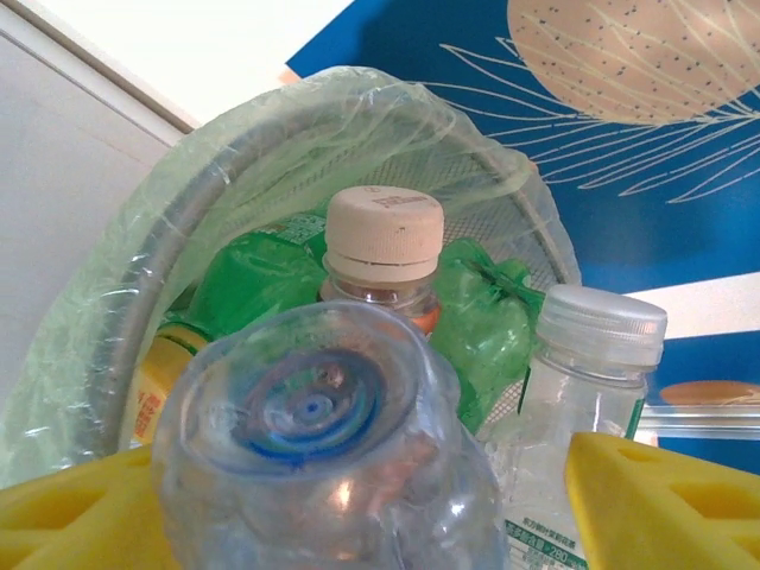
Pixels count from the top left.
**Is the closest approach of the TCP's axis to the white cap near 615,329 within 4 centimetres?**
no

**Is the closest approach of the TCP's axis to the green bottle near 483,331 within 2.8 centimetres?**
no

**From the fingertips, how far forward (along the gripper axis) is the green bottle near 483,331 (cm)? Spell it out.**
nine centimetres

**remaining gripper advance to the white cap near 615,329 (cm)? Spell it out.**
six centimetres

